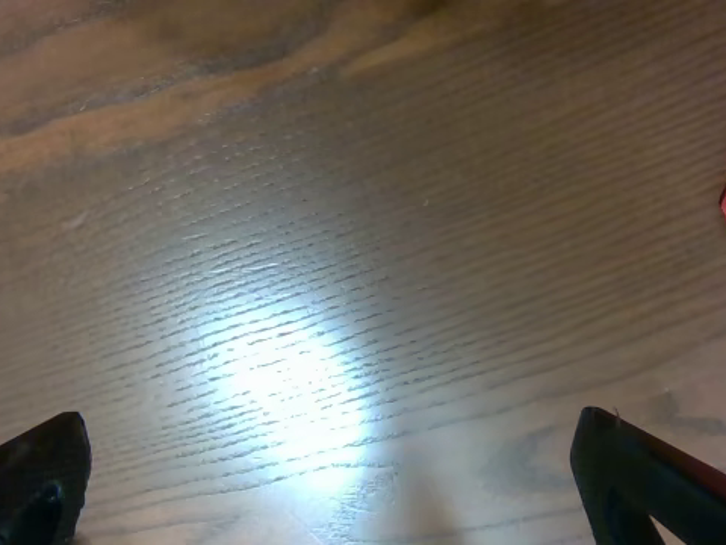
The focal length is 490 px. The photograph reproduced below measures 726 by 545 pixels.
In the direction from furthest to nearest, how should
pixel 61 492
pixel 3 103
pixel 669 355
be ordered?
pixel 669 355, pixel 3 103, pixel 61 492

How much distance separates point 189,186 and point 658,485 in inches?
6.77

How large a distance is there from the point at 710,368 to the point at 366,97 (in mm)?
202

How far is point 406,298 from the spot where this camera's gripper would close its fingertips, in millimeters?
124

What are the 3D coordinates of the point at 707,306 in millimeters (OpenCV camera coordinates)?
(152, 15, 228)

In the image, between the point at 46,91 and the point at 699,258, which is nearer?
the point at 46,91

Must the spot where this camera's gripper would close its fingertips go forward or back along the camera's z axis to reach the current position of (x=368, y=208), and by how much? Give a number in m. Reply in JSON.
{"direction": "forward", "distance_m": 0.104}

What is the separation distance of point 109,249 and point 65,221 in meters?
0.02

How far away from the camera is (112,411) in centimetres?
21.9

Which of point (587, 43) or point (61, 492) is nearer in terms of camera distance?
point (61, 492)

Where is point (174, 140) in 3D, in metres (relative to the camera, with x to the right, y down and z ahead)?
(-0.072, -0.051, 0.182)

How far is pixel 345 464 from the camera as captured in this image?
24.0cm

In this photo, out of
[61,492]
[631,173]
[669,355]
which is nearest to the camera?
[61,492]

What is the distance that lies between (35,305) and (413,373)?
168 millimetres

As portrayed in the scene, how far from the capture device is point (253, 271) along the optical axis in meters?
0.20

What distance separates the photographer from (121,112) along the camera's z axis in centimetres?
17.7

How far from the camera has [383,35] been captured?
178 millimetres

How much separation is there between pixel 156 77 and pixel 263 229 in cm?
6.9

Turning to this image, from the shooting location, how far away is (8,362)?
20.6cm

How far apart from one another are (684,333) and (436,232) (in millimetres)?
126

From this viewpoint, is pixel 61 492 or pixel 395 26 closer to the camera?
pixel 61 492

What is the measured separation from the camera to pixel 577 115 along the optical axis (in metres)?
0.19

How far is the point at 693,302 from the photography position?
22.7 centimetres

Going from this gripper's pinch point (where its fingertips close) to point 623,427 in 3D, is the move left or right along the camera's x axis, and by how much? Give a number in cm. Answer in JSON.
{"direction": "right", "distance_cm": 5.1}

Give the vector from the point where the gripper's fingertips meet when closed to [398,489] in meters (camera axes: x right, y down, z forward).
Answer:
(0.025, 0.075, 0.154)

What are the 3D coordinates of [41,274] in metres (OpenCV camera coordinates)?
(-0.134, 0.001, 0.195)

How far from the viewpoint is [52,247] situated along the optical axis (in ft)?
0.63
